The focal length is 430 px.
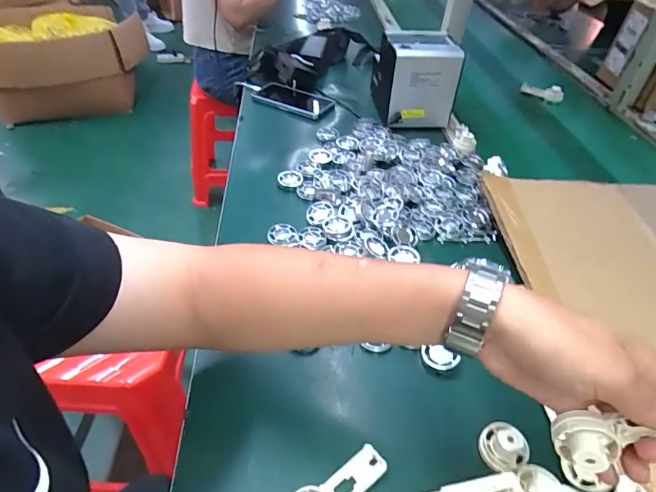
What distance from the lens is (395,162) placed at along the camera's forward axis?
73.0cm

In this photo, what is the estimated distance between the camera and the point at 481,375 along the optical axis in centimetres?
43.3

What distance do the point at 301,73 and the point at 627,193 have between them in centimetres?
65.0

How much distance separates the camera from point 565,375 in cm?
24.6

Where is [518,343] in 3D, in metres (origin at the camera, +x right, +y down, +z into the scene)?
(0.113, 0.058, 0.256)

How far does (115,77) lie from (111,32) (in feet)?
0.662

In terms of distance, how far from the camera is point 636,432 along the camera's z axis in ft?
0.924

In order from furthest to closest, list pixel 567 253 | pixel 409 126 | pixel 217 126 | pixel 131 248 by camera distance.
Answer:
pixel 217 126 → pixel 409 126 → pixel 567 253 → pixel 131 248

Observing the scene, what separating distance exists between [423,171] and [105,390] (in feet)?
2.020

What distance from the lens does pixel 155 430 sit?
70.0cm

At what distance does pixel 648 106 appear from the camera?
3.300ft

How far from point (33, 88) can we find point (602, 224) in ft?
8.224

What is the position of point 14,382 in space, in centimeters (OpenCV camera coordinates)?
(-16.8, 7.3, 23.1)

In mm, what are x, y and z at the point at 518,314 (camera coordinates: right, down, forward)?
(113, 41, 256)

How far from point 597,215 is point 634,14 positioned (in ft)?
2.567

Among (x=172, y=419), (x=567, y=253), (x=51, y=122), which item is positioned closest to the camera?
(x=567, y=253)

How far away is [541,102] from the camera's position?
42.44 inches

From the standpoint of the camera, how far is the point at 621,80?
1.027m

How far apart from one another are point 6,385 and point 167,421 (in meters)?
0.529

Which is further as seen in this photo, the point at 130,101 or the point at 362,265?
the point at 130,101

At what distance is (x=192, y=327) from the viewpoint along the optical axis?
0.349 meters

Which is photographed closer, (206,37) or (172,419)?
(172,419)

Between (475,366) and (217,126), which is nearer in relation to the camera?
(475,366)
